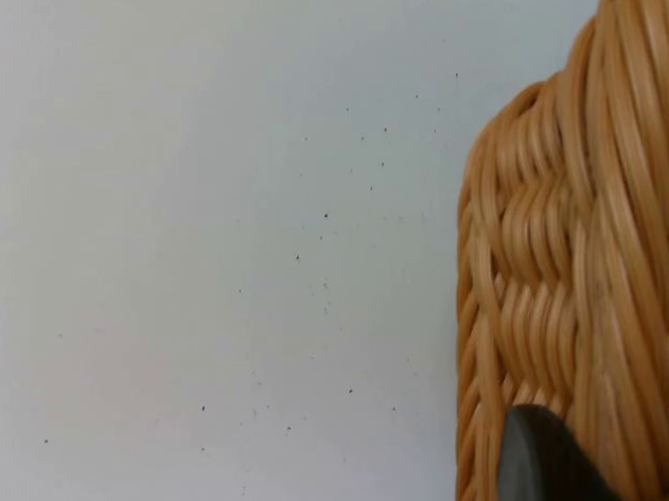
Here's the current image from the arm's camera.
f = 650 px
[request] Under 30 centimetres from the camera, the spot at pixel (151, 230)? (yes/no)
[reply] yes
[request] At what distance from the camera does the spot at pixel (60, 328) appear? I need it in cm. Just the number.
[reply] 21.9
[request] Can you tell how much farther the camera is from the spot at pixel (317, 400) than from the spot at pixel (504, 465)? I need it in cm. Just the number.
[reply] 14.0
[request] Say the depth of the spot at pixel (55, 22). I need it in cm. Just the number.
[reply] 22.9
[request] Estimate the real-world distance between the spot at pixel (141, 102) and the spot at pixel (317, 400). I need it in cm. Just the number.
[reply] 13.1
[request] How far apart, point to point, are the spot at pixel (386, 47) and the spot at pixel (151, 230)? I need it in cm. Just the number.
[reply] 13.6
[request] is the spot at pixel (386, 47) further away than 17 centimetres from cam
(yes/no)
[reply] yes
